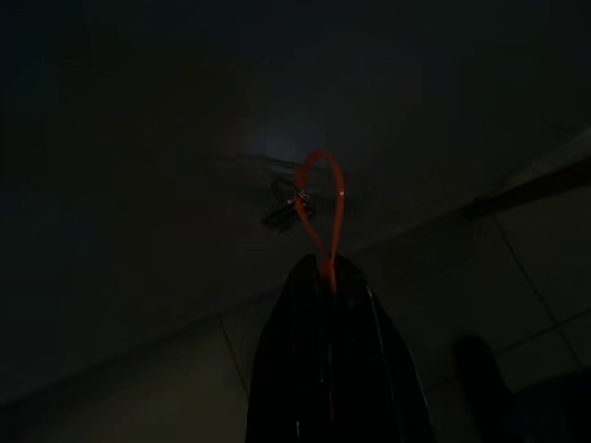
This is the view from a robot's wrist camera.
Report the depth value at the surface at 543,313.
69.4 centimeters
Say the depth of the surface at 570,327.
68.7 centimeters
